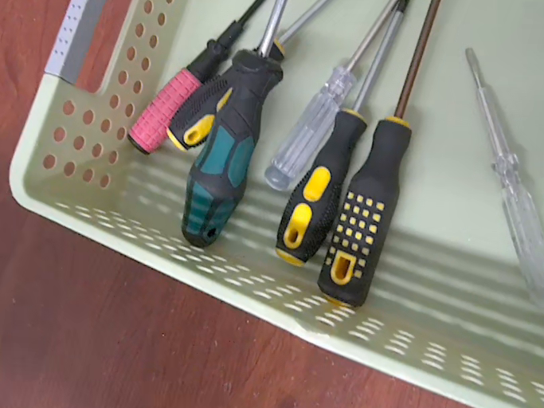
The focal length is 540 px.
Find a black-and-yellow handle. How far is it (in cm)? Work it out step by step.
Position in the image: (311, 208)
Edge pixels: (289, 262), (355, 112)
Size in pixels = sqrt((355 - 289)^2 + (262 - 112)^2) = 164 px
True size: about 8.4 cm
Distance = focal length * true size / size in pixels = 540 * 8.4 / 164 = 27.7 cm
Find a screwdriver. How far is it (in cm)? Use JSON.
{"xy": [369, 202], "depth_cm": 27.1}
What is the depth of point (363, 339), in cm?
21.8
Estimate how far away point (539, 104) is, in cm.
27.8
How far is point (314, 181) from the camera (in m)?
0.289
